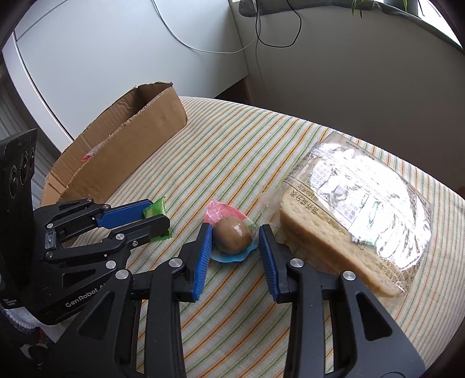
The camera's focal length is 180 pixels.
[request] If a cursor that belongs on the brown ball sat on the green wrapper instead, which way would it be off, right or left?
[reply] left
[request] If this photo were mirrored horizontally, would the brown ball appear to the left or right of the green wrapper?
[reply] left
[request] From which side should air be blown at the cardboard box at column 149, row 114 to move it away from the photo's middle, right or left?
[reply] right
